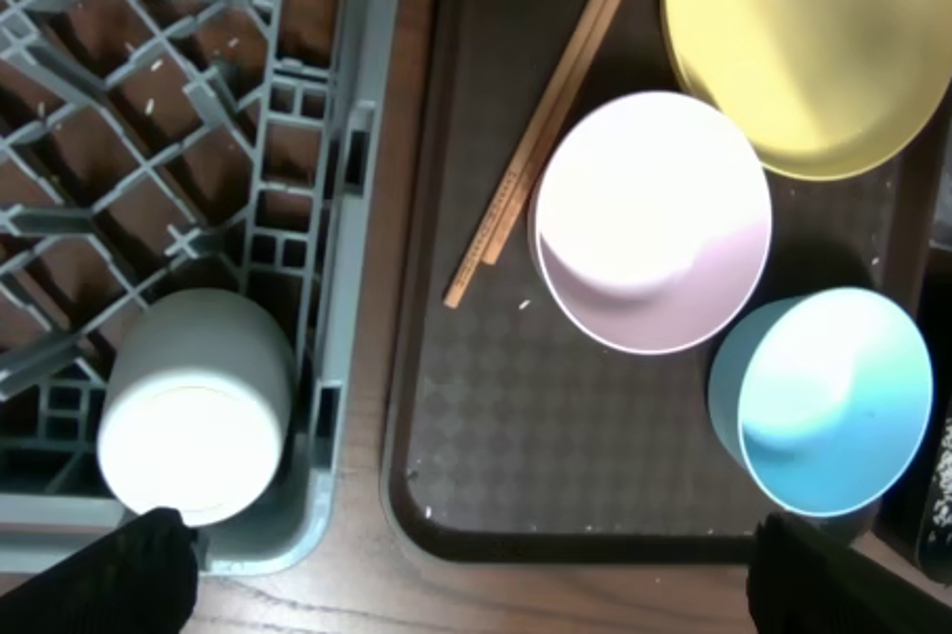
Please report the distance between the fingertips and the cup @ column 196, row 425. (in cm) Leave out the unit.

14.9

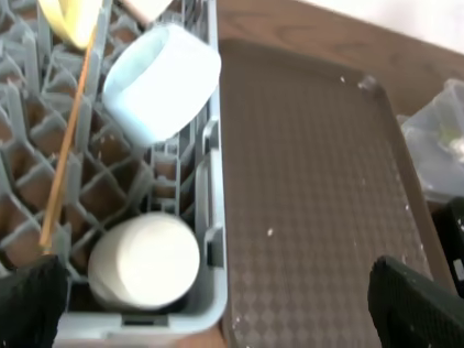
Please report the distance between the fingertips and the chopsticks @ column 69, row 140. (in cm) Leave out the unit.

26.3

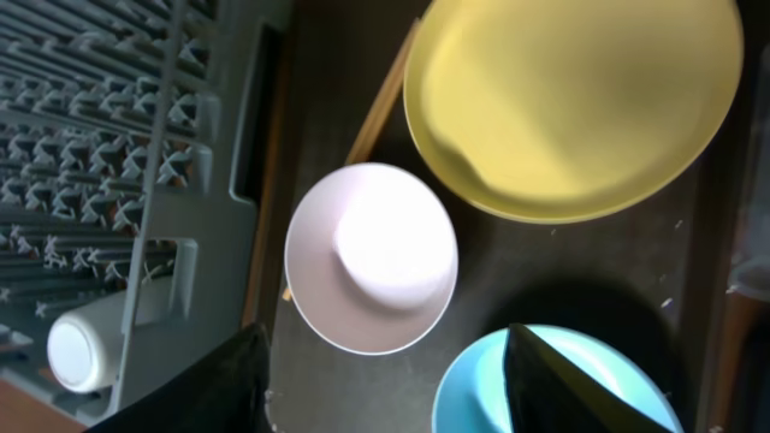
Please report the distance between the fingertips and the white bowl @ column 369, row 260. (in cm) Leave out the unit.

19.9

